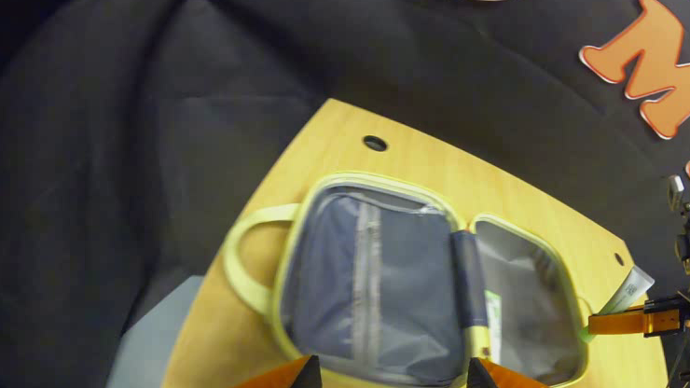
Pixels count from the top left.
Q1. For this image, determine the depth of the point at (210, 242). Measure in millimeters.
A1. About 896 millimeters.

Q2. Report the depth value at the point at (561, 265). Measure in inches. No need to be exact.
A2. About 16 inches.

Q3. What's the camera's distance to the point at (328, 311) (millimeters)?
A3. About 281 millimeters.

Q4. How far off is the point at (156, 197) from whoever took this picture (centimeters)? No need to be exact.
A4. About 69 centimeters.

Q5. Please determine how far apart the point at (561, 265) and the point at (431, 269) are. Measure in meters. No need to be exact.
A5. About 0.28 meters.

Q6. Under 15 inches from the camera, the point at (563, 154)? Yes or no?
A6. No.

